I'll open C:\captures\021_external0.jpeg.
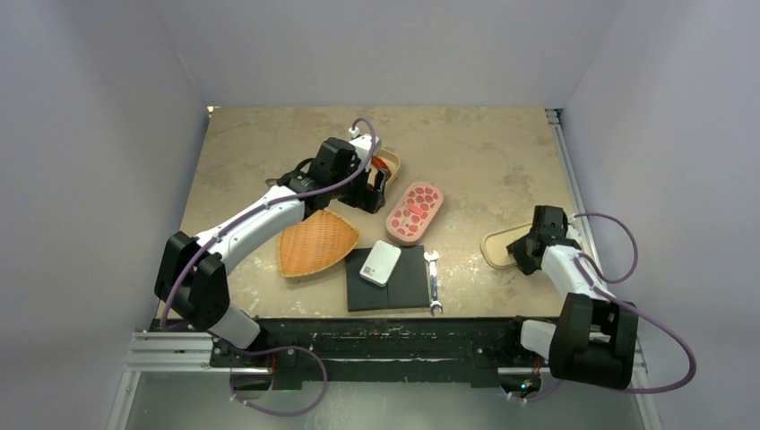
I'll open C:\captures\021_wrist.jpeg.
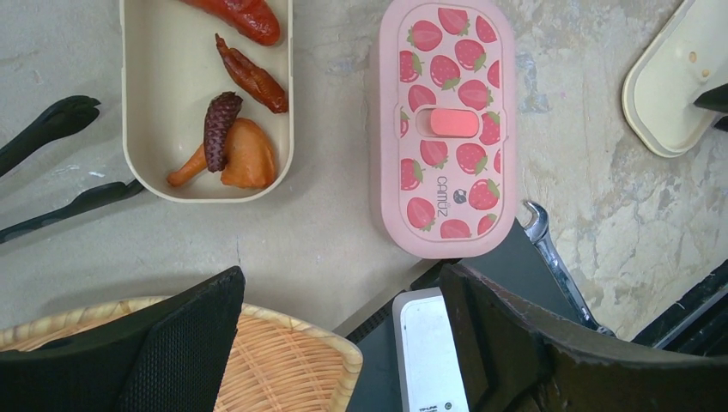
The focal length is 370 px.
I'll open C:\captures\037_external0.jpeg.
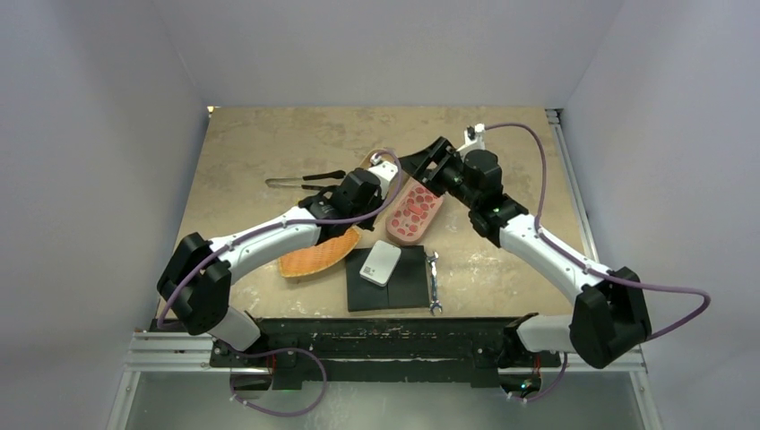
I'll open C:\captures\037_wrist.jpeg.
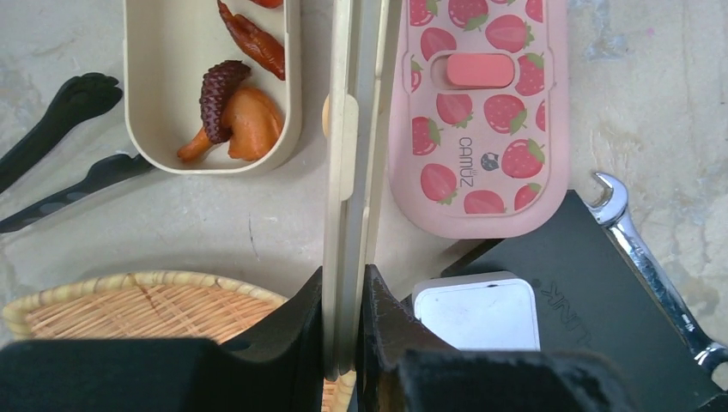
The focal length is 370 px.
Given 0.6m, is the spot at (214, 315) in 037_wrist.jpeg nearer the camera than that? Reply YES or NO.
YES
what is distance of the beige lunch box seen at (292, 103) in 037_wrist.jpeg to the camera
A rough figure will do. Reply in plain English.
About 0.22m.
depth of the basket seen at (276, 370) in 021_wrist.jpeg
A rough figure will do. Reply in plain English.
The depth is 0.26m.
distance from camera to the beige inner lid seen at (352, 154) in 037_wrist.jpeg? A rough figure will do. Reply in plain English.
0.08m, roughly.
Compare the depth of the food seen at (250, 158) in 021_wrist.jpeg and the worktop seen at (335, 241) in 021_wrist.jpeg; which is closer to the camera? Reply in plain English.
The food.
